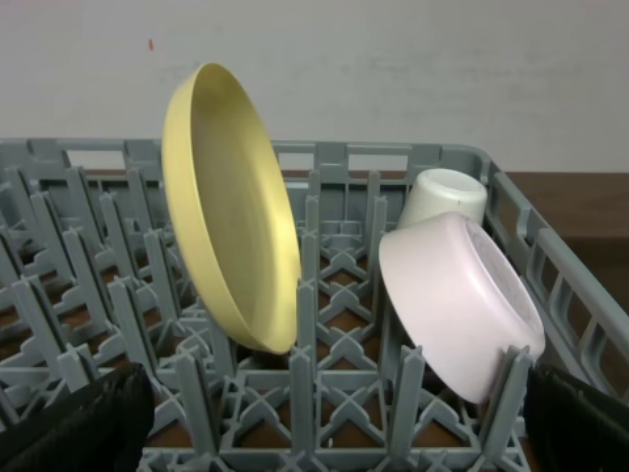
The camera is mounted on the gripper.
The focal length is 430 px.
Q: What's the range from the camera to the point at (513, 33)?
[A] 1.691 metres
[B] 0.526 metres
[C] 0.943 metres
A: [B] 0.526 metres
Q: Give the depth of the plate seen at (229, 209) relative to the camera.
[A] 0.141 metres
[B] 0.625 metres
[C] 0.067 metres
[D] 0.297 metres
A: [D] 0.297 metres
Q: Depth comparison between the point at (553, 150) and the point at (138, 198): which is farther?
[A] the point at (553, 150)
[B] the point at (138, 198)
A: [A] the point at (553, 150)
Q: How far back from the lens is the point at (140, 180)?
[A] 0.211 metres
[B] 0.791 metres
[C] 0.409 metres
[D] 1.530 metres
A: [C] 0.409 metres
